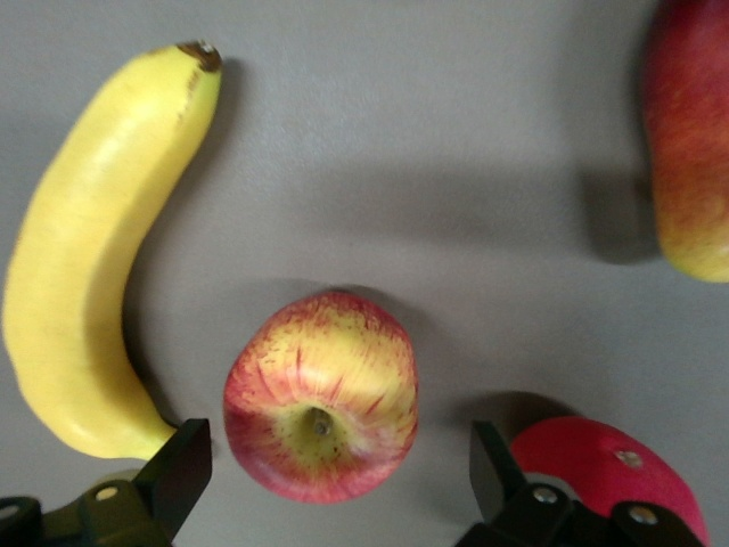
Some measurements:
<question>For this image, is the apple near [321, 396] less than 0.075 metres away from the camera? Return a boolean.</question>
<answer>false</answer>
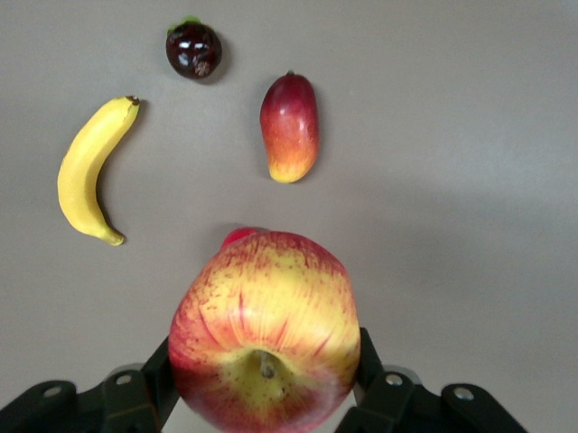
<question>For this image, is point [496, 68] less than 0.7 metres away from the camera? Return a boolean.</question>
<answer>true</answer>
